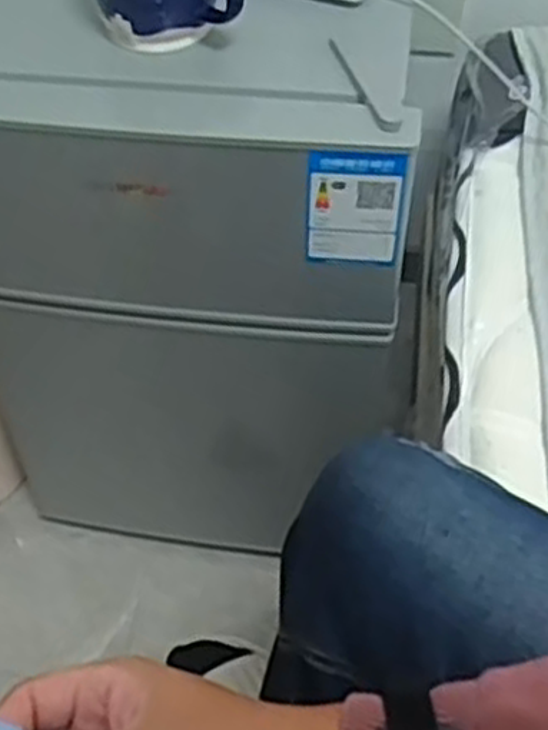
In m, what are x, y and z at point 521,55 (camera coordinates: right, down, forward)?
(0.234, -0.292, 0.888)

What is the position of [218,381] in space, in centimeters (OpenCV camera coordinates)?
(-6.6, 1.9, 113.0)

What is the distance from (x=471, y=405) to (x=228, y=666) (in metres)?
0.47

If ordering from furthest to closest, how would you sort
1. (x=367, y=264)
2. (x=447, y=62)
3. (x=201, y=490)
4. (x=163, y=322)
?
(x=201, y=490)
(x=447, y=62)
(x=163, y=322)
(x=367, y=264)

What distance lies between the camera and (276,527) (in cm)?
120.3

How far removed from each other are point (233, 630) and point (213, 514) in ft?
0.54

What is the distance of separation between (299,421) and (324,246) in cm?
48.1

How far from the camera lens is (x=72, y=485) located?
1139 millimetres

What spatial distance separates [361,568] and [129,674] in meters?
0.14

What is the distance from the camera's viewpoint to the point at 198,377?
1.12m

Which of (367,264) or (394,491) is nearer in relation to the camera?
(394,491)

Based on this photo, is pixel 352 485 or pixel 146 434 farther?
pixel 146 434

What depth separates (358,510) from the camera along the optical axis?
20.88 inches

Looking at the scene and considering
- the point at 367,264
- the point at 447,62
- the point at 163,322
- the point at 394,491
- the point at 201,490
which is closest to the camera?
the point at 394,491

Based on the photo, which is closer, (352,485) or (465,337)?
(352,485)

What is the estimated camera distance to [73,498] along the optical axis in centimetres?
114.2

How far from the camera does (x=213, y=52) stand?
68.9 centimetres

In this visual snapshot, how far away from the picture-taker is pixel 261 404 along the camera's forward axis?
1.15 m

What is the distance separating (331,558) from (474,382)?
21.3 cm

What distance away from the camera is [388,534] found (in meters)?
0.51

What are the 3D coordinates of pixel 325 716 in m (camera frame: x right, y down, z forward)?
(0.022, 0.152, 0.437)

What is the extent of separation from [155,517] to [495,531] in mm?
720

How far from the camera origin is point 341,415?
1.16 metres
